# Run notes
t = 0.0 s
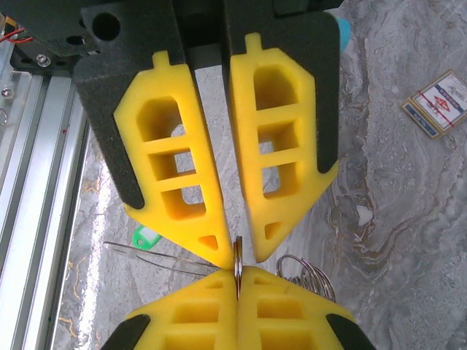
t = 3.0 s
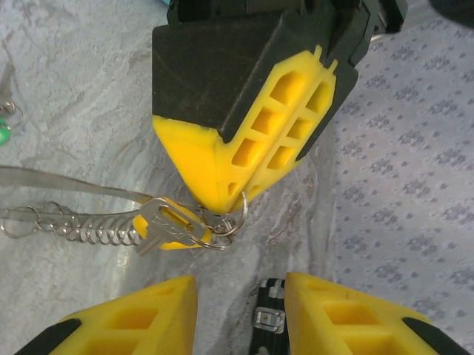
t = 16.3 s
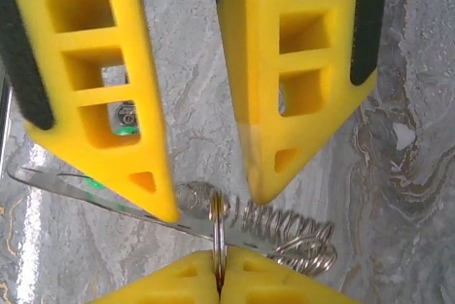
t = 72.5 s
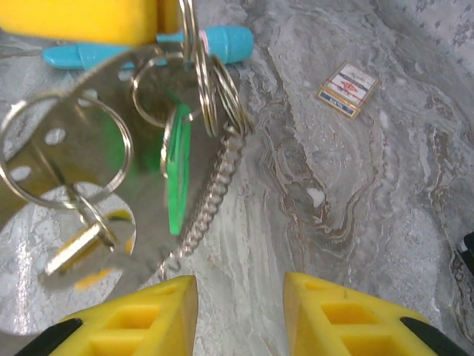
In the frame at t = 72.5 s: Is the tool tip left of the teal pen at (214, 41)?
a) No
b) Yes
a

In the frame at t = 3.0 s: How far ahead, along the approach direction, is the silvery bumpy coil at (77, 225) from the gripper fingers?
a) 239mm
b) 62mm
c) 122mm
c

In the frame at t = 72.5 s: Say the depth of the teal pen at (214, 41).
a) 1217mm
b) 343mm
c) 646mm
b

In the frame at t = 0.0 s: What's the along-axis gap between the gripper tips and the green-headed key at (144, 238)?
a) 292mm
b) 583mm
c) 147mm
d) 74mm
c

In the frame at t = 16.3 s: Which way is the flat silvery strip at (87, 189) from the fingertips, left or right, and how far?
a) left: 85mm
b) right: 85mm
a

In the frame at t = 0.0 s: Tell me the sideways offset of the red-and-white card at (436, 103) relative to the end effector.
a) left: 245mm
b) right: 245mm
b

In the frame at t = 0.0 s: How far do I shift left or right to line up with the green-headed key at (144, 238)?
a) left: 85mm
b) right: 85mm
a

